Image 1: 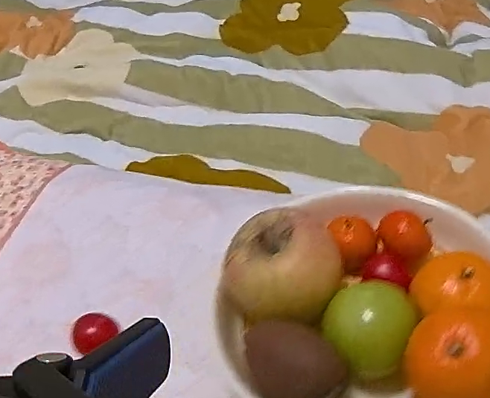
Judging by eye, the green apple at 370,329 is 29 centimetres from the camera.
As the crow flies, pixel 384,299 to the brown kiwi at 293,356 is 6 centimetres.
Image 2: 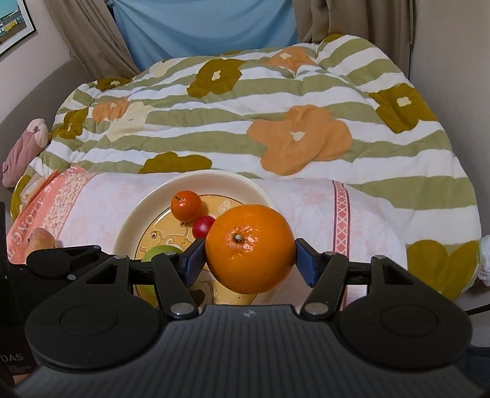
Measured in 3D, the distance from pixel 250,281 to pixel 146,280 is 5 centimetres.
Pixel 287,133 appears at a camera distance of 60 centimetres.
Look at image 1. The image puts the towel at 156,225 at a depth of 45 centimetres.
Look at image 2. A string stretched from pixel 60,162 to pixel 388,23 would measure 179 centimetres.
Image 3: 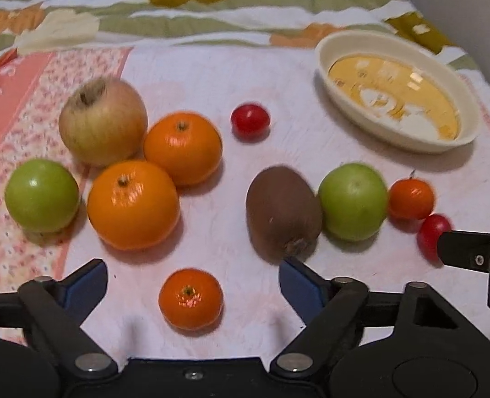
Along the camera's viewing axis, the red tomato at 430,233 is 23 centimetres out.
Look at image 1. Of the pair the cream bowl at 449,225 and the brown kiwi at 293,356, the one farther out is the cream bowl.
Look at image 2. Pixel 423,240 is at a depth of 35 centimetres.
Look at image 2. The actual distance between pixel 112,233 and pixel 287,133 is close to 49 centimetres.
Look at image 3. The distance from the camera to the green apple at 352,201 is 22 centimetres.
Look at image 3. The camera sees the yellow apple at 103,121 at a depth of 23 centimetres.
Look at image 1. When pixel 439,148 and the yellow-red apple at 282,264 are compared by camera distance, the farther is pixel 439,148.
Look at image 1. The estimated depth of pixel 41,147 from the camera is 90 centimetres.
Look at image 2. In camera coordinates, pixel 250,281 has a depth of 11 centimetres.
